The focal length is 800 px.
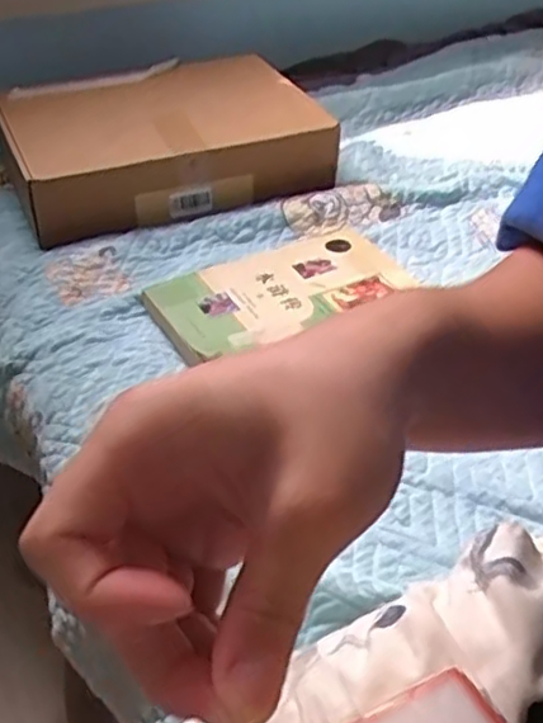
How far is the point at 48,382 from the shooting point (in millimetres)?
684

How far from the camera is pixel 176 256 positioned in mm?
845

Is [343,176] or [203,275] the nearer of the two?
[203,275]

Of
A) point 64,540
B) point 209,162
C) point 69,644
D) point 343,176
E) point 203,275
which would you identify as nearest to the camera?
point 64,540

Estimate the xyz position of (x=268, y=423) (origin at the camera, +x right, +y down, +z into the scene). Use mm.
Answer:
(-1, 17, 216)

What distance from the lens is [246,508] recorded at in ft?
0.724

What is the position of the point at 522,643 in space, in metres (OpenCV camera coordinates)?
(0.113, 0.127, 0.365)

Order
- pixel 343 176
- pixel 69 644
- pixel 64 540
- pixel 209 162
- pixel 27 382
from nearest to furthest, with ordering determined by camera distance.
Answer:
pixel 64 540 → pixel 69 644 → pixel 27 382 → pixel 209 162 → pixel 343 176

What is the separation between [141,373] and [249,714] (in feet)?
1.644

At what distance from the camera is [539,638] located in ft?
1.200

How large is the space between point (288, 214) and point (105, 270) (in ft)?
0.715

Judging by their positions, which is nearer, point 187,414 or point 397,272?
point 187,414

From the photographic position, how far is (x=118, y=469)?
210mm

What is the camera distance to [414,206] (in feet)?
3.049

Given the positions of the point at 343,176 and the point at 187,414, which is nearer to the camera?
the point at 187,414

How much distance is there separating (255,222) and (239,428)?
695 mm

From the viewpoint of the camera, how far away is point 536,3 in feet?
4.685

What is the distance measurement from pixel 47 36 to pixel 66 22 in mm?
39

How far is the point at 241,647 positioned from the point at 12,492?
44.14 inches

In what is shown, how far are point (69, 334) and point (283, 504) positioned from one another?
0.555m

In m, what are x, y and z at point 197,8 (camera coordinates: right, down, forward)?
(-0.109, -0.518, 1.165)

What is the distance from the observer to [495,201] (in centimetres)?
95.0

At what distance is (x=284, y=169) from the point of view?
3.040 ft
